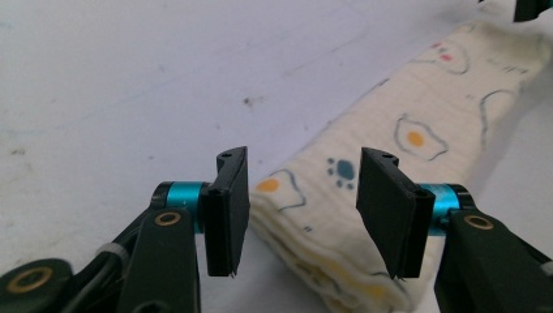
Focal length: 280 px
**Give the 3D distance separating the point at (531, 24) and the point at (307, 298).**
42.1 cm

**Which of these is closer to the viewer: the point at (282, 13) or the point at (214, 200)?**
The point at (214, 200)

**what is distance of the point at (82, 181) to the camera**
12.8 cm

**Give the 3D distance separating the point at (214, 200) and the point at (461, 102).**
19.3 cm

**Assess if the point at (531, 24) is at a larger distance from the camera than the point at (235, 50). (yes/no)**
Yes

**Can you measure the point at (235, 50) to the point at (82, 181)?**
12.8 cm

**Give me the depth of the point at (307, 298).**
11.9 cm

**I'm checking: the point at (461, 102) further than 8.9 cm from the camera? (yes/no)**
Yes

